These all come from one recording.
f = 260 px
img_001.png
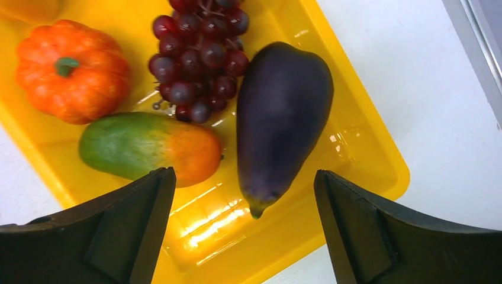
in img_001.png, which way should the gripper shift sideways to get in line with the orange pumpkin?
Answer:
left
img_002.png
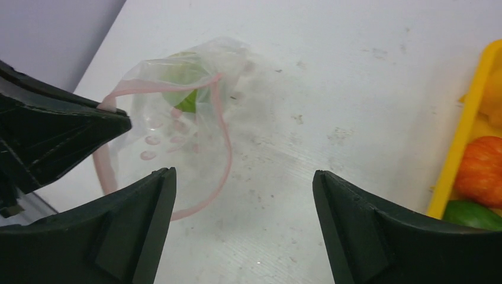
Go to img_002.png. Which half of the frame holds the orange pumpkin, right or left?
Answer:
right
